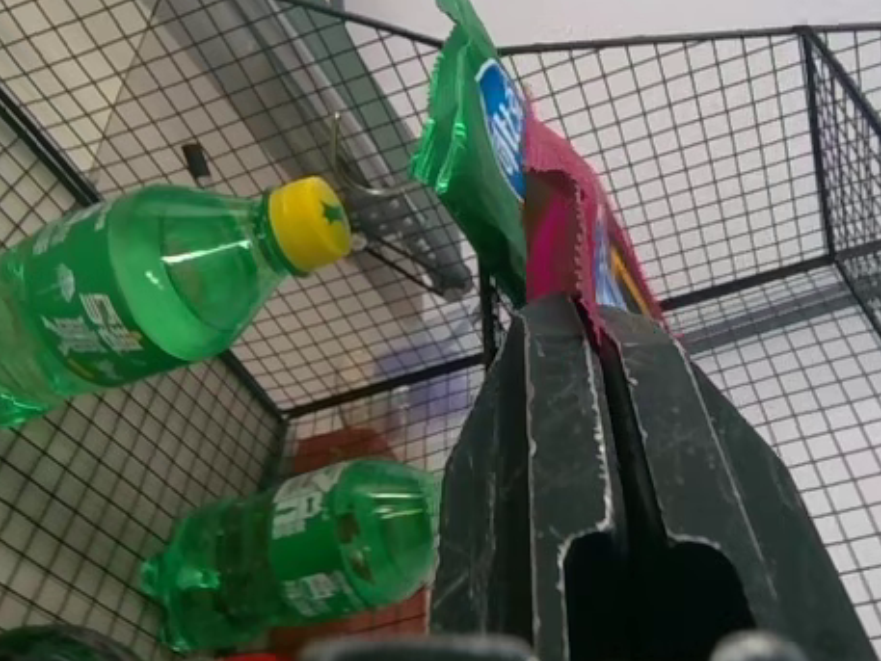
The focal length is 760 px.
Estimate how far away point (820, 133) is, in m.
0.34
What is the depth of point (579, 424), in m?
0.07
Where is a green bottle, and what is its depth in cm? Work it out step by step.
Pixel: (141, 284)
Edges: (91, 209), (148, 374)
Span in the image = √((148 - 91)² + (374 - 209)²) = 175 px
Actual span ≈ 5.7 cm
Distance from the camera = focal length × actual span / span in the image = 760 × 5.7 / 175 = 24.8 cm
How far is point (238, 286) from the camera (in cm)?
24.7
